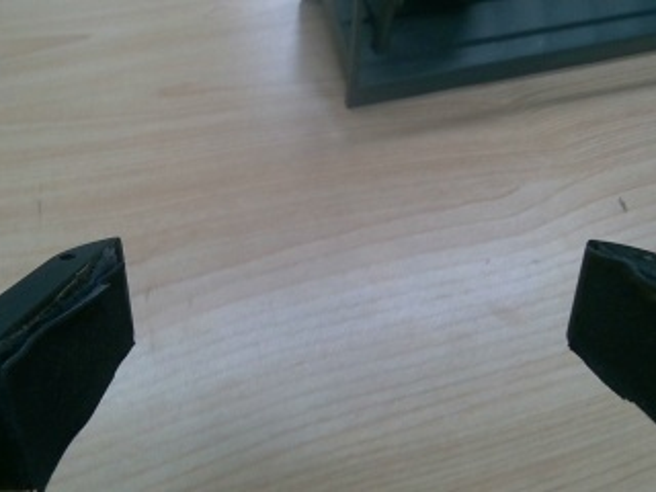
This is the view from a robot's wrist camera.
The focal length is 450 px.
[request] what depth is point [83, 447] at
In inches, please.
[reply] Roughly 5.6 in
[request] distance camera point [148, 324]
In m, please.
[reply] Roughly 0.163 m
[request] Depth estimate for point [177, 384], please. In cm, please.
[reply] Roughly 15.4 cm
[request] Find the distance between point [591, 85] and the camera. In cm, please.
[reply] Roughly 23.4 cm
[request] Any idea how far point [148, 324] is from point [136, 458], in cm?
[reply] Roughly 4.5 cm
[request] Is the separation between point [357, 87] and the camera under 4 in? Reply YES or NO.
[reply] NO
